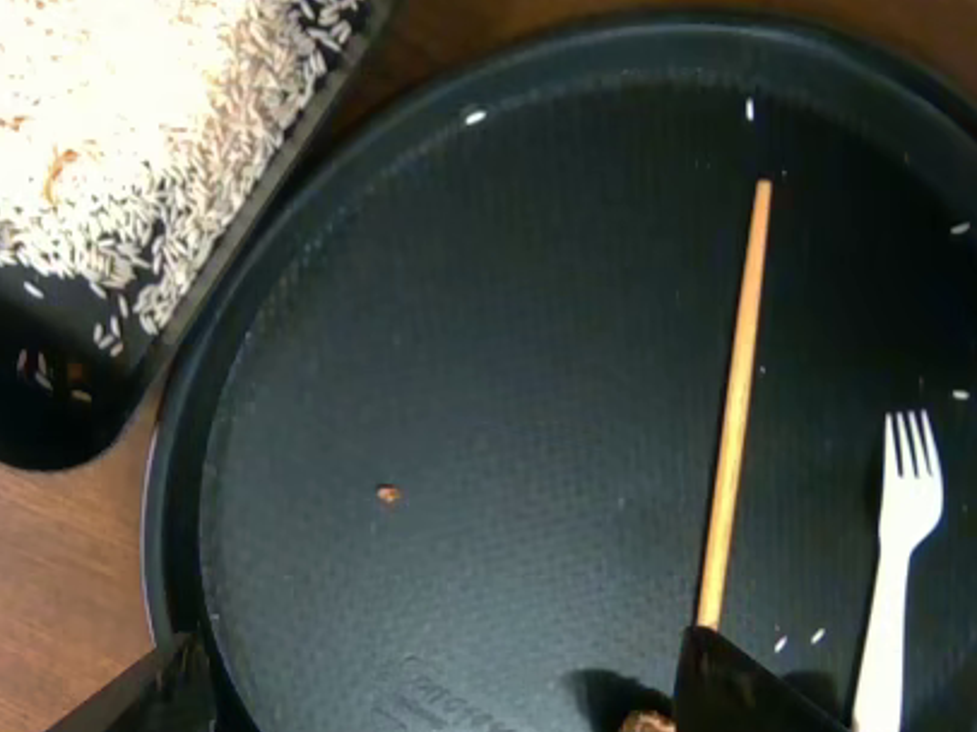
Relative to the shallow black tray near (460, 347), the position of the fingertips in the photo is lower.
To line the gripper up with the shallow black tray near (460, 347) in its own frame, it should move 0.004 meters to the right and 0.033 meters down.
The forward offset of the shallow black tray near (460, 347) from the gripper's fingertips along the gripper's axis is 0.180 meters.
